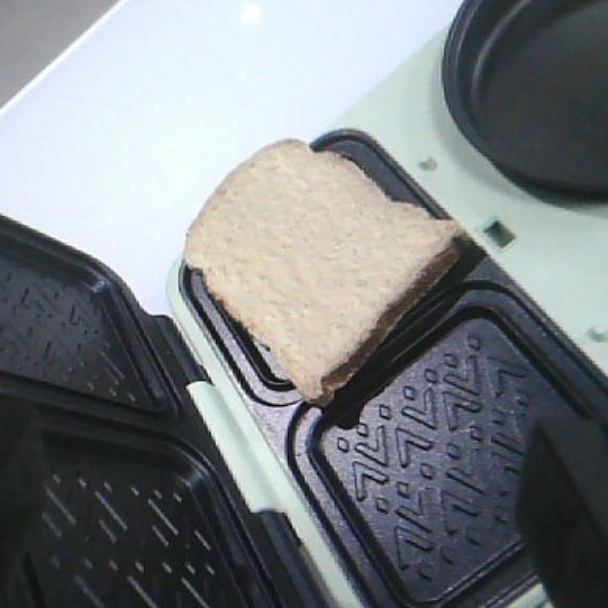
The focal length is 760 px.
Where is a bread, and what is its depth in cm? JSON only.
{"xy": [316, 261], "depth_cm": 37.7}
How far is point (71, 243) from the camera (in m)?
0.571
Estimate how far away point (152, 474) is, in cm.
30.9
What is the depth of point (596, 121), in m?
0.367
